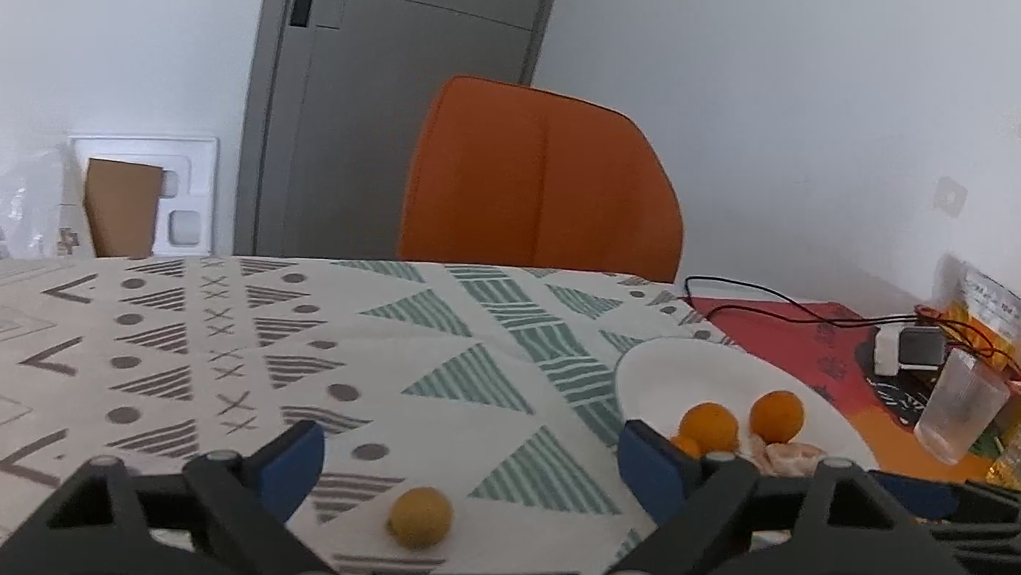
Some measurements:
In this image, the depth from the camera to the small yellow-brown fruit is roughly 8 inches.
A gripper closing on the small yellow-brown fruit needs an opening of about 1 inch.
